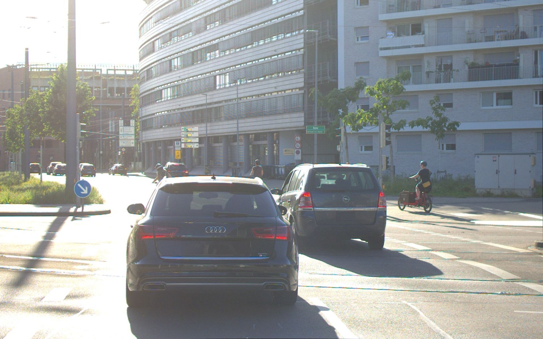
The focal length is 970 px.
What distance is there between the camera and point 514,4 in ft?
223

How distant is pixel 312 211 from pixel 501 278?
3.86 metres

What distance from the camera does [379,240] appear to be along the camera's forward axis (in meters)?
17.5

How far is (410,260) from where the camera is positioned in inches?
667

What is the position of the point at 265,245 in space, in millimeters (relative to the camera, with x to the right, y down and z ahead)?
(-45, 761, 9344)

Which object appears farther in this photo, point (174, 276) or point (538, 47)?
point (538, 47)

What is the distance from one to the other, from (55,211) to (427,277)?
20.3m

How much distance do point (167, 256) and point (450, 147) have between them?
6499 cm

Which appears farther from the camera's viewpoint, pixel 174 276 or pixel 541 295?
pixel 541 295

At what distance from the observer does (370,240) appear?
17.3m

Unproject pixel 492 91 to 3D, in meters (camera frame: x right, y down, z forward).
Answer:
(16.04, -5.32, 69.81)

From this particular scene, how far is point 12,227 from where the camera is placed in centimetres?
2503

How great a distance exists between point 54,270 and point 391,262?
18.1 feet

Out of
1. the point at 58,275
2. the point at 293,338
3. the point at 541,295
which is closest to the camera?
the point at 293,338

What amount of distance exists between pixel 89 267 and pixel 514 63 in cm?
5795

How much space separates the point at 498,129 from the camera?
6941 cm

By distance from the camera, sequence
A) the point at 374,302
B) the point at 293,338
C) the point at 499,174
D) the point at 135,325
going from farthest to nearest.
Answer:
the point at 499,174 > the point at 374,302 > the point at 135,325 > the point at 293,338

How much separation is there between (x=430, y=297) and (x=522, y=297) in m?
1.21

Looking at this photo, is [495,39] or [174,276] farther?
[495,39]

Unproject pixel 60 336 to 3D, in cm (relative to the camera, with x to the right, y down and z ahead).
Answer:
(-194, 157, 898)

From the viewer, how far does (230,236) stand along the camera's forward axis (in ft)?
30.6

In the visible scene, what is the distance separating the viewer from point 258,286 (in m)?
9.24

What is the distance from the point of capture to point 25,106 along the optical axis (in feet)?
237
